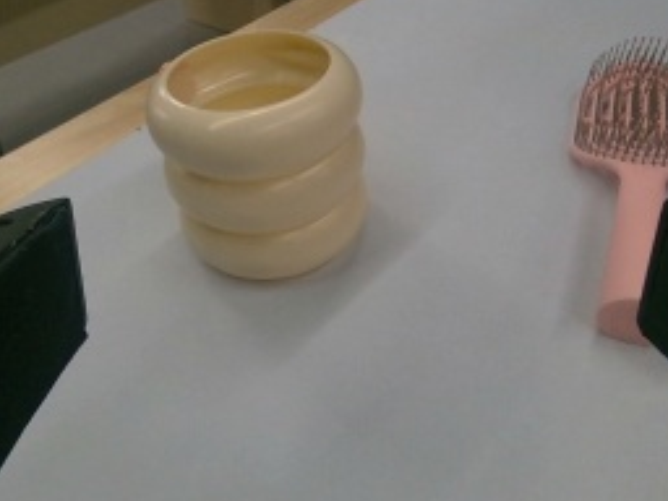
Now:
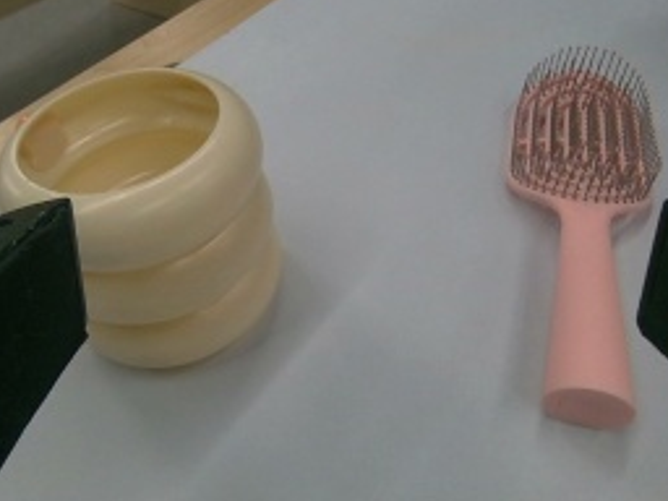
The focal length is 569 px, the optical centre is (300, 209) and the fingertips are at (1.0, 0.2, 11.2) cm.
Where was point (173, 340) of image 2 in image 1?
[272, 253]
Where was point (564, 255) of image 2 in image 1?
[621, 209]
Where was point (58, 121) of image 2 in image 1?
[191, 70]
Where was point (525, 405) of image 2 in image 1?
[581, 325]
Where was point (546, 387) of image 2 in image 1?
[601, 303]
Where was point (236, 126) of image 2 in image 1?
[342, 75]
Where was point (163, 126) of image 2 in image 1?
[273, 81]
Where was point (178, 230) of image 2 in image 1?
[289, 151]
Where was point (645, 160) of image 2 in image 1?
out of view
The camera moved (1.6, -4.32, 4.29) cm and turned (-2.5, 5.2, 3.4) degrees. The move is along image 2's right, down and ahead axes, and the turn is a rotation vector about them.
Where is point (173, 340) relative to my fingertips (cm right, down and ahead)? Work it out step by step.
Same point in image 1: (272, 253)
Lens distortion: small
Corrected for the turn = (272, 253) rotated by (2.5, -5.2, -3.4) degrees = (222, 231)
Shift in y = 231 - 340 = -109 px
Pixels from centre = 231 - 209 = 22 px
Depth = (focal length * move down - pixels from centre * move ahead) / shift = (569 * (-4.32) - 22 * 4.29) / (-109) = (-2458.08 - 94.38) / (-109) = -2552.46 / (-109) = 23.4 cm
Right of the camera = (x - centre x) * depth / focal length = (173 - 300) * 23.4 / 569 = -5.2 cm
Down from the camera = (y - centre y) * depth / focal length = (340 - 209) * 23.4 / 569 = 5.4 cm
Offset = (right, down, depth) - fingertips = (-5.2, 5.4, 23.4) - (1.0, 0.2, 11.2) = (-6.2, 5.2, 12.2) cm
Between the fingers? no
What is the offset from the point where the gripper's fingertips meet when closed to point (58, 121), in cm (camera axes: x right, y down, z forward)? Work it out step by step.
Same point in image 1: (191, 70)
Lens distortion: small
Corrected for the turn = (191, 70) rotated by (2.5, -5.2, -3.4) degrees = (126, 48)
Shift in y = 48 - 121 = -73 px
Pixels from centre = 48 - 209 = -161 px
Depth = (focal length * move down - pixels from centre * move ahead) / shift = (569 * (-4.32) - (-161) * 4.29) / (-73) = (-2458.08 - (-690.69)) / (-73) = -1767.39 / (-73) = 24.2 cm
Right of the camera = (x - centre x) * depth / focal length = (58 - 300) * 24.2 / 569 = -10.3 cm
Down from the camera = (y - centre y) * depth / focal length = (121 - 209) * 24.2 / 569 = -3.7 cm
Offset = (right, down, depth) - fingertips = (-10.3, -3.7, 24.2) - (1.0, 0.2, 11.2) = (-11.3, -3.9, 13.0) cm
Between the fingers? no
